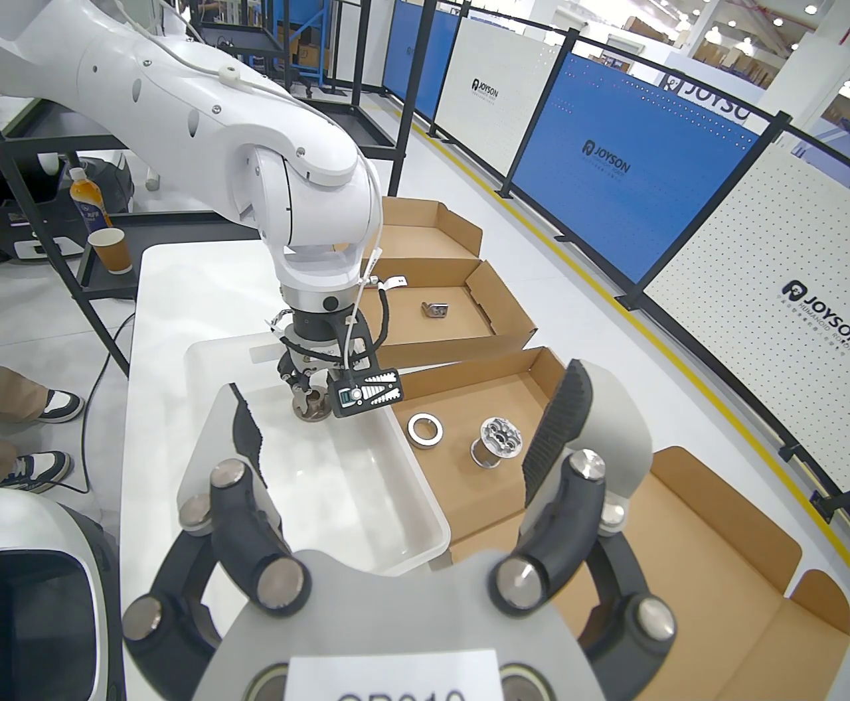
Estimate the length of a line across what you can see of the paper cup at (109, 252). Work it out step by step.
Actual size ≈ 9.4 cm
Edge pixels: (103, 228), (115, 274)
Apparent size = √((115 − 103)² + (274 − 228)²) = 48 px
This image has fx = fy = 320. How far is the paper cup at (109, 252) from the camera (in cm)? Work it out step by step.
Depth = focal length × actual size ÷ apparent size = 320 × 9.4 ÷ 48 = 62.7 cm
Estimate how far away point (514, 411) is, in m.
0.486
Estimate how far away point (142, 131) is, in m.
0.214
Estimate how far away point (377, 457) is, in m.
0.394
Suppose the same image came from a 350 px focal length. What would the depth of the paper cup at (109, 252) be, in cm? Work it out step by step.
Depth = focal length × actual size ÷ apparent size = 350 × 9.4 ÷ 48 = 68.5 cm
